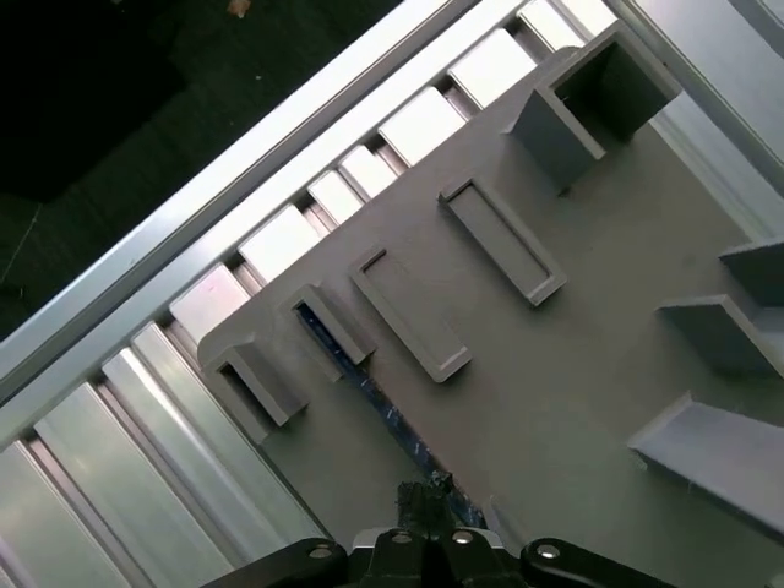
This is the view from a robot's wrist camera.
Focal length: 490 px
Is the matching narrow block at pixel column 390, row 288 wider than 0.03 m across? True or false?
Answer: false
From the camera's view, does the grey holder at pixel column 594, row 101 sit to the right or to the left of the matching narrow block at pixel column 390, row 288?
Answer: right
Direction in the image for moving the grey holder at pixel column 594, row 101 to the matching narrow block at pixel column 390, row 288? Answer up or down.
Answer: down
